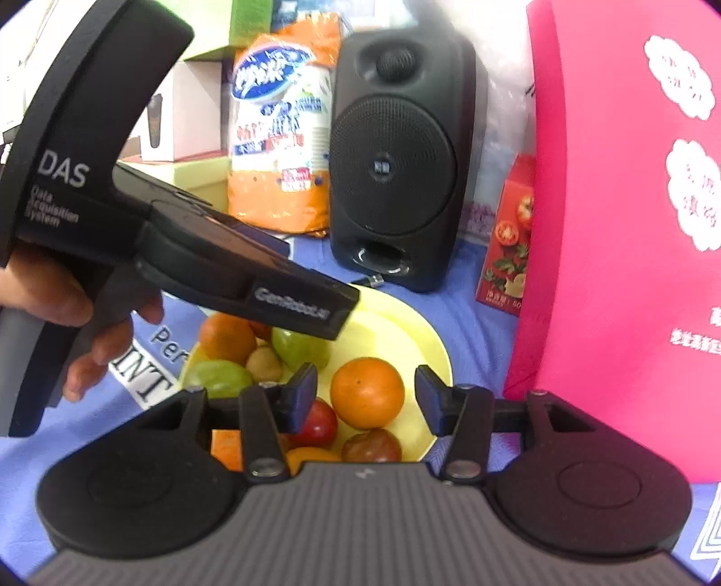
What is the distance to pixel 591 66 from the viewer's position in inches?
5.31

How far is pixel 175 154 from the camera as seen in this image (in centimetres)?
39.2

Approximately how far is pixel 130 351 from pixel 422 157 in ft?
0.925

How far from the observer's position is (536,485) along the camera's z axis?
4.7cm

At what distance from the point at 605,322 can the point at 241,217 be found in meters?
0.384

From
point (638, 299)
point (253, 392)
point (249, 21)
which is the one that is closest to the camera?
point (253, 392)

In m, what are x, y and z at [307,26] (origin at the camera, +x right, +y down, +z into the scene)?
(-0.070, -0.325, 0.318)

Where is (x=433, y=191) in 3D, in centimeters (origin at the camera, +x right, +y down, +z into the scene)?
(5.4, -7.5, 24.9)

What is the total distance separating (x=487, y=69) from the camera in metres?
0.282

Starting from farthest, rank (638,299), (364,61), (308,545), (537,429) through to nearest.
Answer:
(364,61) → (638,299) → (537,429) → (308,545)

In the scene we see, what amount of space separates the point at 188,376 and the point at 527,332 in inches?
8.46

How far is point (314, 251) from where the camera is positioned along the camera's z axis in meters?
0.361

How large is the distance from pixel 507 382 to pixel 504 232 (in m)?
0.119

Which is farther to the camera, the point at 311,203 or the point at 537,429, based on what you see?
the point at 311,203

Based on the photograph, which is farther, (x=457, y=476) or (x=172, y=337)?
(x=172, y=337)

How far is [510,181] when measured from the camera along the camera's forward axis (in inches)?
9.16

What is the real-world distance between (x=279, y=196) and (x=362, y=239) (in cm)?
12.5

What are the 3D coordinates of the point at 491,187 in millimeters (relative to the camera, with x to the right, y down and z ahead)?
(147, -116, 353)

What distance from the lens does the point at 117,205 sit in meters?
0.072

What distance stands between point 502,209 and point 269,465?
0.811 feet

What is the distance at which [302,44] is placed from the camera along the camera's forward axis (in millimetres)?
308

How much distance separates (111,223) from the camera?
0.073 meters

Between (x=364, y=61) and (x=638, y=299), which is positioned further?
(x=364, y=61)
